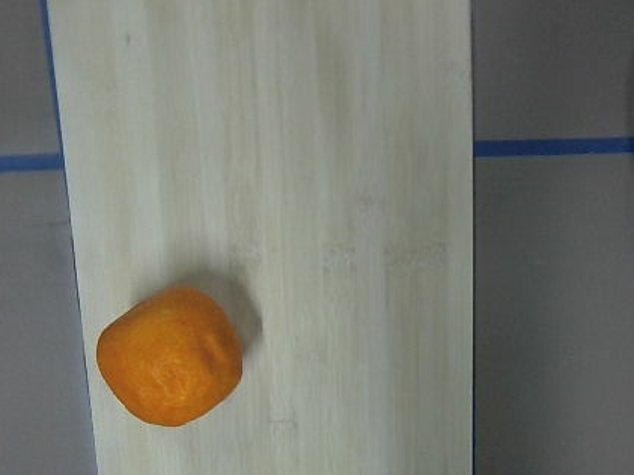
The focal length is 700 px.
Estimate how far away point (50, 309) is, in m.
0.402
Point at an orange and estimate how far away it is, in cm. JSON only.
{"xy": [170, 355], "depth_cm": 33.6}
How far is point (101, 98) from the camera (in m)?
0.361
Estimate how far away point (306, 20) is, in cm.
35.2
